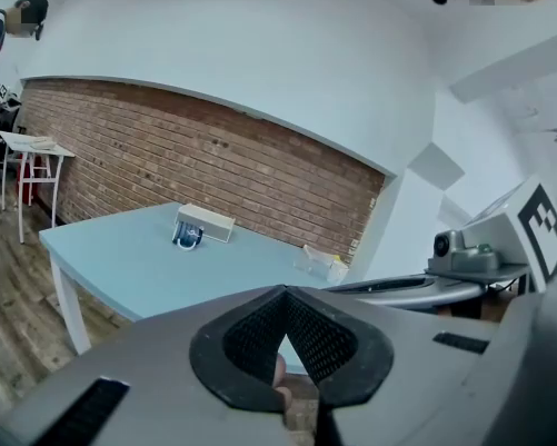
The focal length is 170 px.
the spot at [151, 131] vs the spot at [281, 67] closest: the spot at [281, 67]
the spot at [415, 80] range from camera: 726 mm
camera-nearest of the spot at [364, 176] and the spot at [312, 61]: the spot at [312, 61]
the spot at [312, 61] to the spot at [151, 131] straight line: 1108 mm
viewer distance to the spot at [354, 120]: 797 mm
